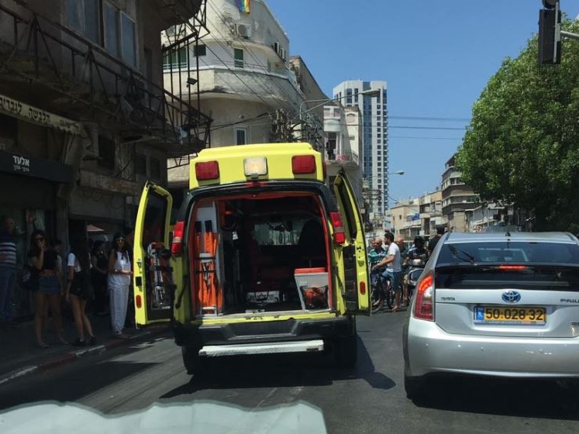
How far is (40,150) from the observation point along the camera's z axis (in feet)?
44.4

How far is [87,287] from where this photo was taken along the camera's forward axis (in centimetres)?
1000

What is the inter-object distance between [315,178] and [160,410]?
2.79 metres

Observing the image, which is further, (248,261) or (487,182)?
(487,182)

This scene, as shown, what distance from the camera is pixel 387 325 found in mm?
11253

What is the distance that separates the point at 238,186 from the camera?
21.0ft

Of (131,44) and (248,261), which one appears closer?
(248,261)

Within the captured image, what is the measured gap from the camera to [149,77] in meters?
19.2

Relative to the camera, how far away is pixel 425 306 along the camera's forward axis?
5.14 meters

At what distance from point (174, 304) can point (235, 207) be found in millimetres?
2423

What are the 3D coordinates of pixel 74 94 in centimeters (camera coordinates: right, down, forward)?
(-456, -261, 1263)

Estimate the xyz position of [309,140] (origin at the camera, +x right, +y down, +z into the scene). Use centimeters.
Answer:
(135, -510, 3972)

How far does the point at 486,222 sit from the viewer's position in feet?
257

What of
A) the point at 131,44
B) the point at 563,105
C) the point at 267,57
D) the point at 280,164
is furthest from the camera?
the point at 267,57

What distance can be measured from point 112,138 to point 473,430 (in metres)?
14.1

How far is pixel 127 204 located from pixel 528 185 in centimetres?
1661

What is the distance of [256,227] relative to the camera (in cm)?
887

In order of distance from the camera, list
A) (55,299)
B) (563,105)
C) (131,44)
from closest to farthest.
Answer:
(55,299), (131,44), (563,105)

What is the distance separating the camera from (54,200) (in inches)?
541

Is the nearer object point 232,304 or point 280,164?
point 280,164

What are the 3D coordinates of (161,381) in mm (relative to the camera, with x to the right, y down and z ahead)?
(-1464, 1886, 6812)

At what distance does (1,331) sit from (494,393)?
28.5 ft

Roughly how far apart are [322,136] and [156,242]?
124ft
